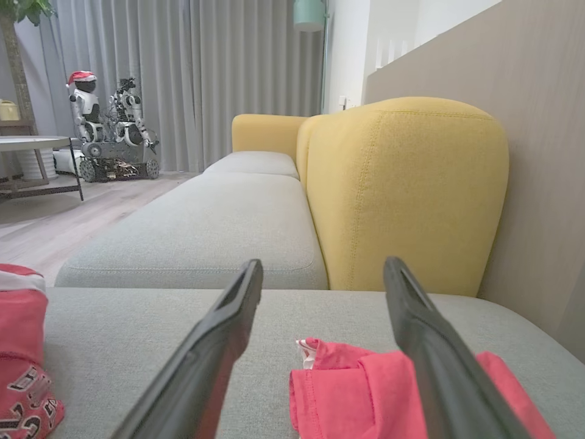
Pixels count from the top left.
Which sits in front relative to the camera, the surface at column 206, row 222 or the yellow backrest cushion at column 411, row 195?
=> Should be the yellow backrest cushion at column 411, row 195.
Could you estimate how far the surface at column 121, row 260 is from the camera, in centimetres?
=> Somewhere near 63 centimeters.
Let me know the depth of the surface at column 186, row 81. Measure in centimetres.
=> 355 centimeters, roughly.
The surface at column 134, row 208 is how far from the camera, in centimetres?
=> Close to 224 centimeters.
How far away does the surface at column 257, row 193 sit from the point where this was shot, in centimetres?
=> It's about 113 centimeters away.
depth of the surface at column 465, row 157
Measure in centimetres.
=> The surface at column 465, row 157 sits about 50 centimeters away.
